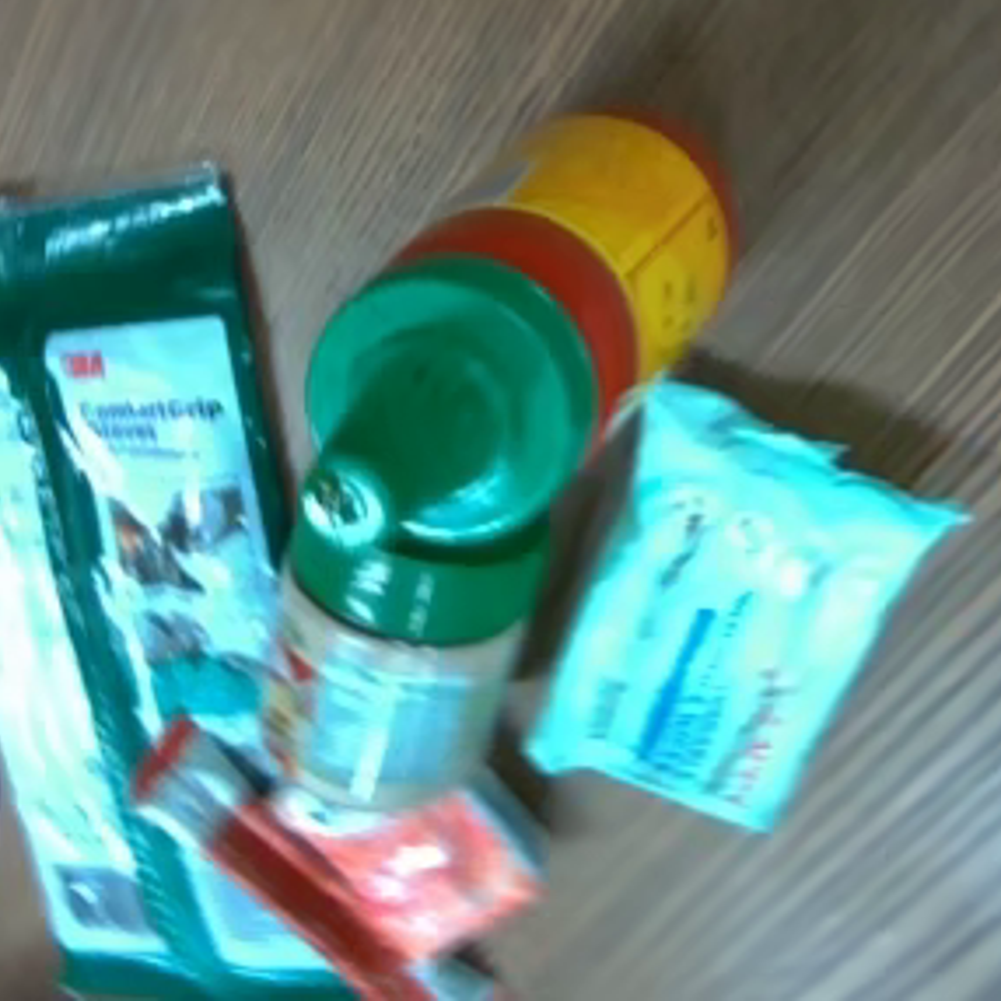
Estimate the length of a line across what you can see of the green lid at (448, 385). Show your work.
Real size ≈ 4.5 cm
Edges: (424, 265), (479, 539)
Size in pixels = √((479 − 424)² + (539 − 265)²) = 279 px
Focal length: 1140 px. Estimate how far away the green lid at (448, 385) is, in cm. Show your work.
Depth = focal length × real size ÷ size in pixels = 1140 × 4.5 ÷ 279 = 18.4 cm
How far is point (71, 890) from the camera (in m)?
0.410
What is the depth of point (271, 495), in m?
0.343
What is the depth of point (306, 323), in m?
0.333
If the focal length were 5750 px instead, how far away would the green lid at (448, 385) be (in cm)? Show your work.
Depth = focal length × real size ÷ size in pixels = 5750 × 4.5 ÷ 279 = 92.7 cm
